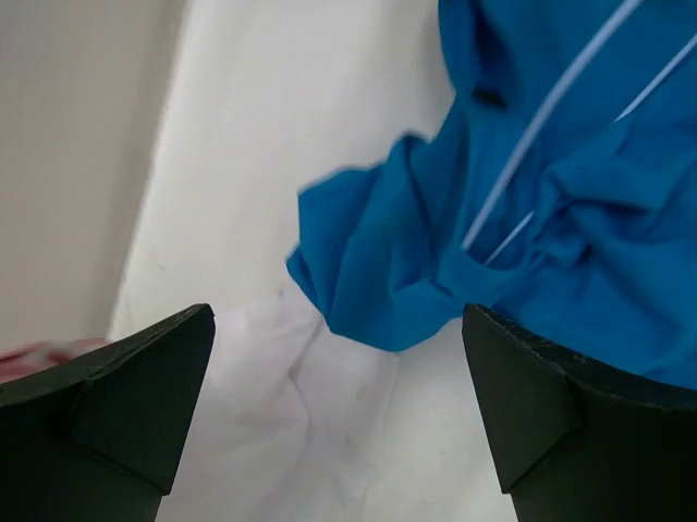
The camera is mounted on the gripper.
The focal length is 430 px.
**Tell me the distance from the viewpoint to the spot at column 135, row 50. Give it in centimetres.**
48.0 centimetres

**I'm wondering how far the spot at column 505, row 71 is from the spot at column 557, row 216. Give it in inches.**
3.6 inches

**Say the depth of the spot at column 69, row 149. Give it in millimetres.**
471 millimetres

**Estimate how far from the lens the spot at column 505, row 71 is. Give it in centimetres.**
24.7 centimetres

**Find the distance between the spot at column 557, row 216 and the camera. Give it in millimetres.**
234 millimetres

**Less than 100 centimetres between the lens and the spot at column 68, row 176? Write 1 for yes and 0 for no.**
1

